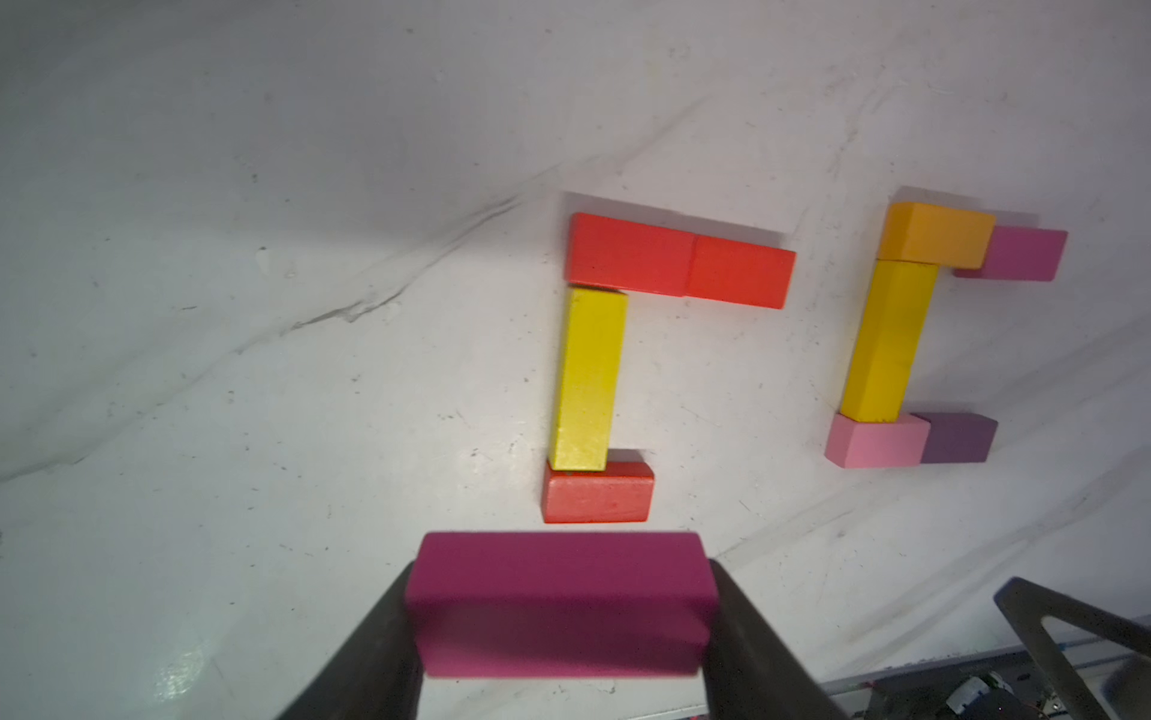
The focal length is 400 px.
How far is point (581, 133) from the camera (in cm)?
19.0
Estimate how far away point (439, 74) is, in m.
0.173
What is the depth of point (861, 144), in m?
0.220
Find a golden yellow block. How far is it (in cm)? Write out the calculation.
Position in the image: (929, 233)
Opposite edges: (884, 229), (989, 241)
Span in pixels = sqrt((989 - 884)^2 + (241 - 229)^2) = 106 px
Actual span: about 6.3 cm
Distance = focal length * actual span / span in pixels = 400 * 6.3 / 106 = 23.8 cm
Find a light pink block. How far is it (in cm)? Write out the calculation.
Position in the image: (861, 443)
Opposite edges: (828, 441), (926, 442)
Span in pixels = sqrt((926 - 828)^2 + (442 - 441)^2) = 98 px
Actual span: about 6.4 cm
Distance = focal length * actual span / span in pixels = 400 * 6.4 / 98 = 26.1 cm
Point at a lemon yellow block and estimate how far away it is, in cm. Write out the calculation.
Position in the image: (901, 283)
Opposite edges: (859, 333), (916, 348)
Span in pixels = sqrt((916 - 859)^2 + (348 - 333)^2) = 59 px
Actual span: about 3.3 cm
Distance = focal length * actual span / span in pixels = 400 * 3.3 / 59 = 22.4 cm
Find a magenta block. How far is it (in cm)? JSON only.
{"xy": [521, 603], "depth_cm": 7.9}
